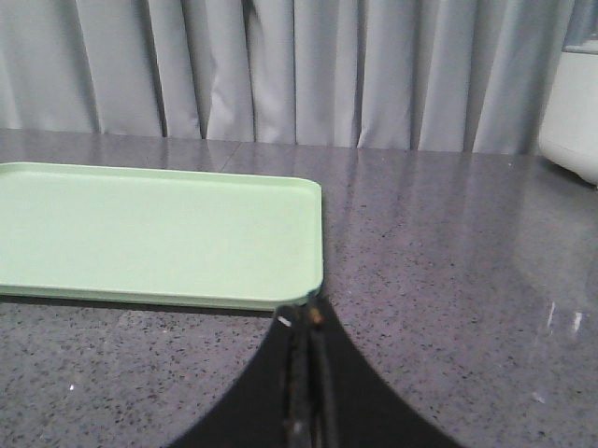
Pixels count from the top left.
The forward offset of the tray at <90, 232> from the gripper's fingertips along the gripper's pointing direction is 26.4 centimetres.
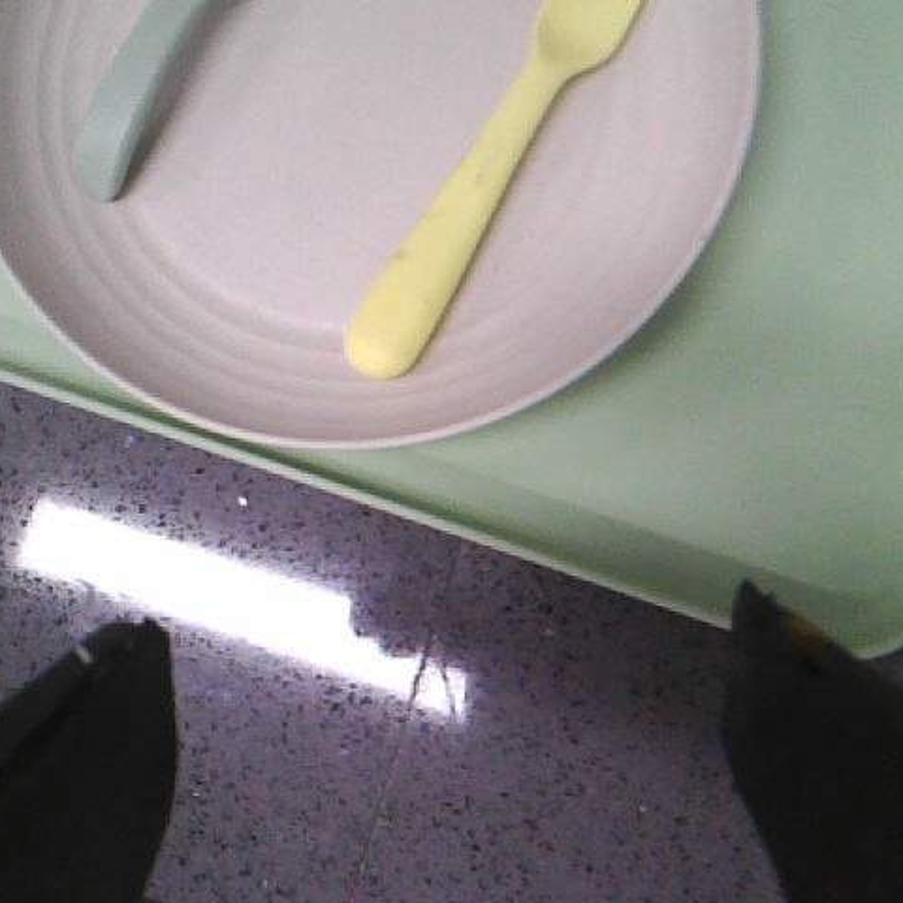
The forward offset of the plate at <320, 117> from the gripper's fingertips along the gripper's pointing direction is 20.0 centimetres.
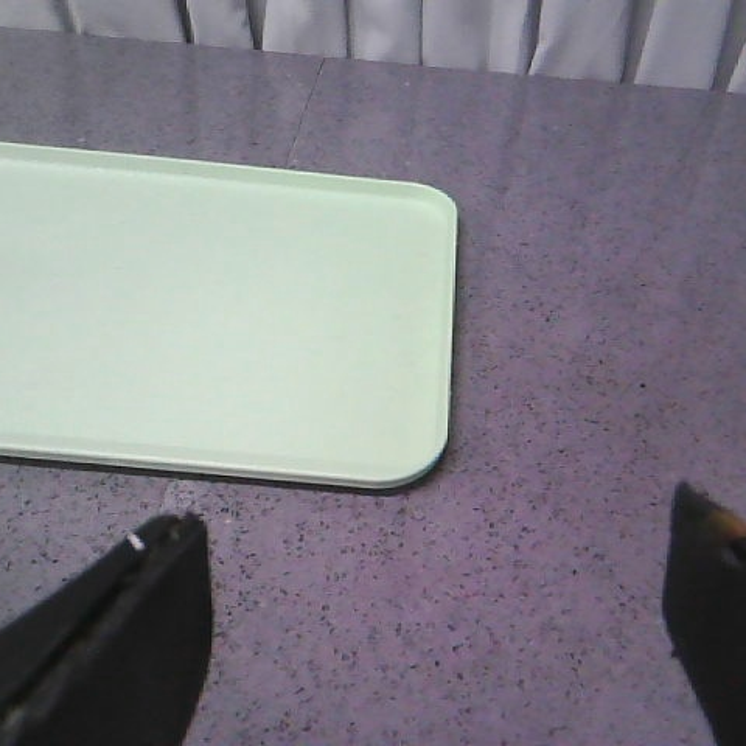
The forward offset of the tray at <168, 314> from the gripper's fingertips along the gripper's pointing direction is 31.3 centimetres.
